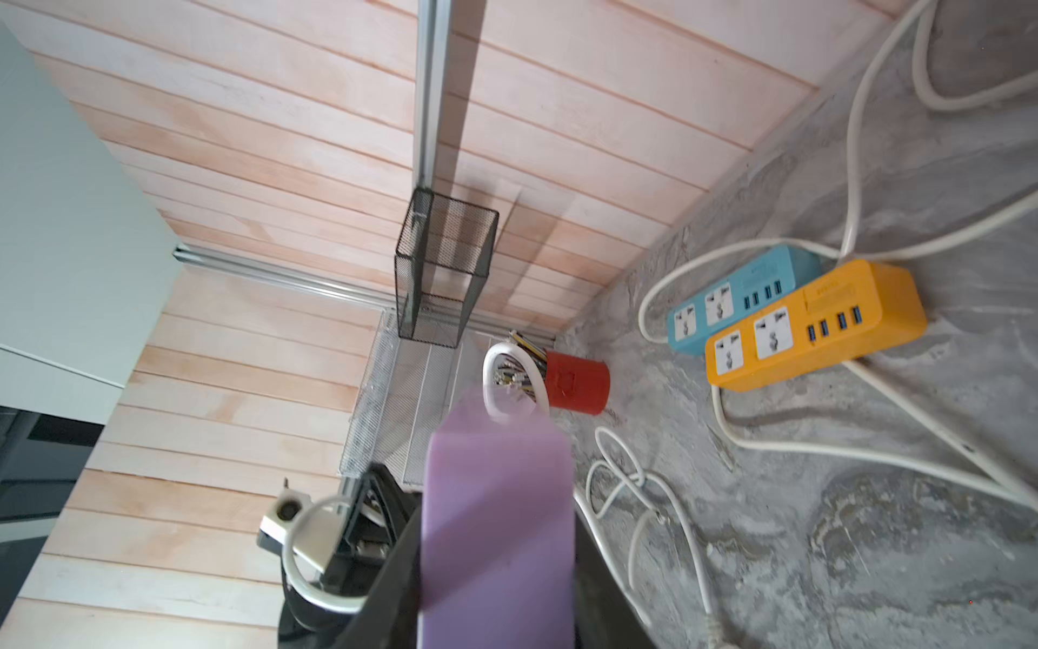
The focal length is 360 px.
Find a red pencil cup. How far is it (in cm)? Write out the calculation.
Pixel: (578, 377)
Edge pixels: (570, 409), (580, 358)
Size in pixels = √((580 − 570)² + (409 − 358)²) = 52 px
Physical size ≈ 8.5 cm
Depth = focal length × physical size / size in pixels = 360 × 8.5 / 52 = 58.8 cm
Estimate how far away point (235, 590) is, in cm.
69.0
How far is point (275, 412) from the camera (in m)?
0.805
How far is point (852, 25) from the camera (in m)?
0.332
